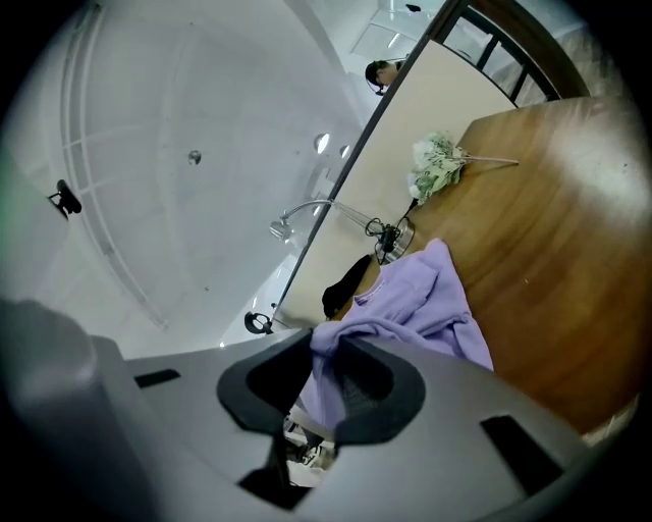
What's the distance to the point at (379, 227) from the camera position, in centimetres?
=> 44.4 cm
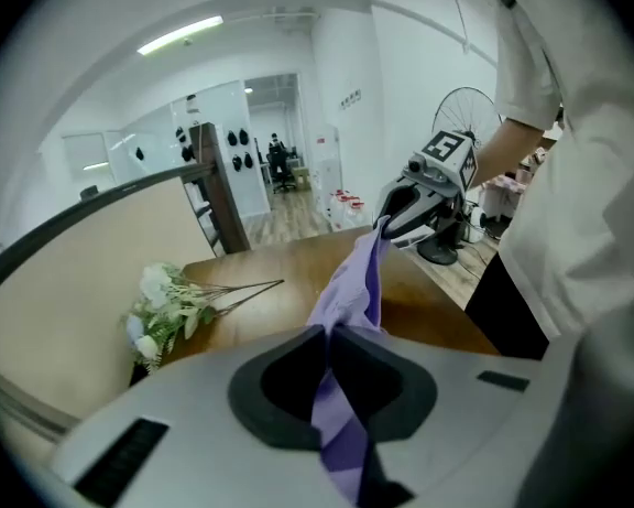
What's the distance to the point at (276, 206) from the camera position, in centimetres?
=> 327.1 cm
